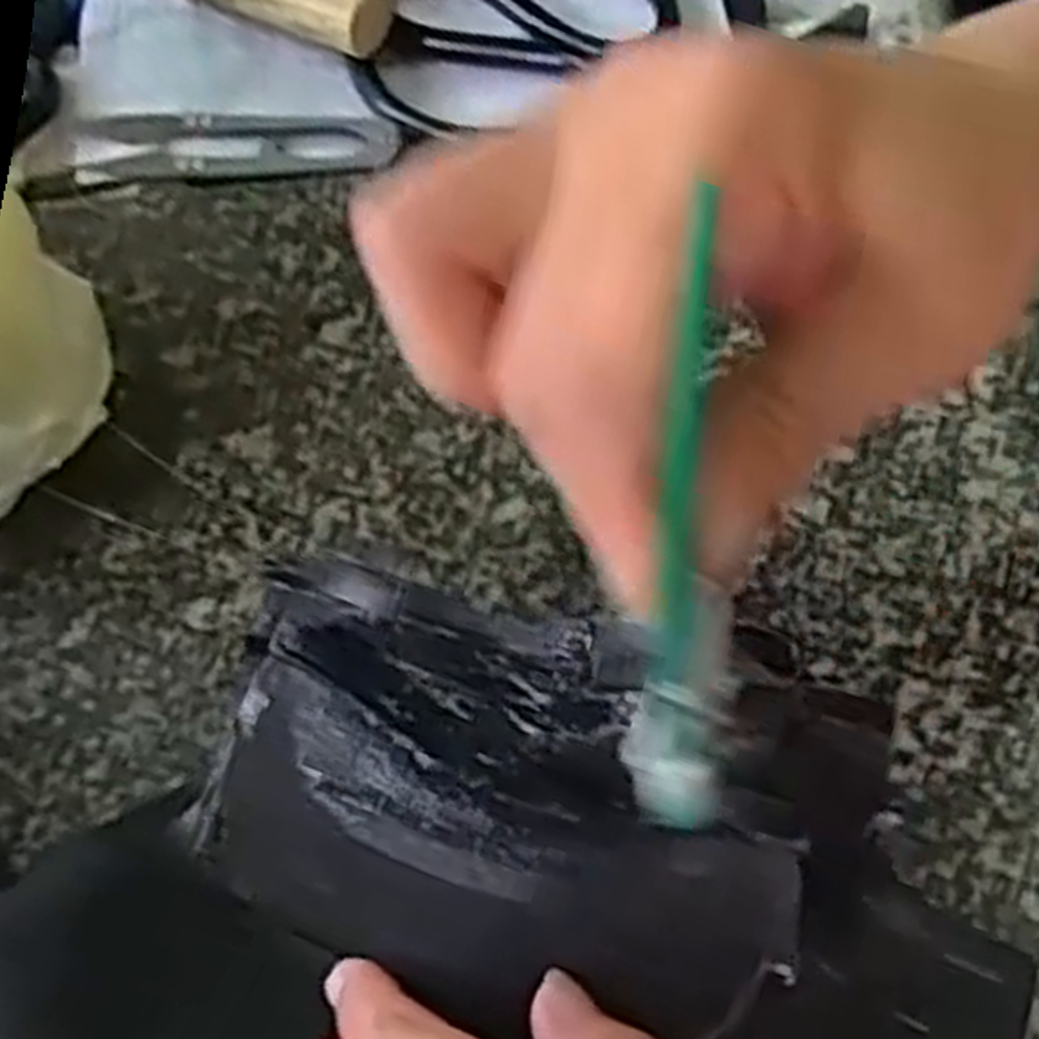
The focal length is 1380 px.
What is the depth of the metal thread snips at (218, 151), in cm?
43.2
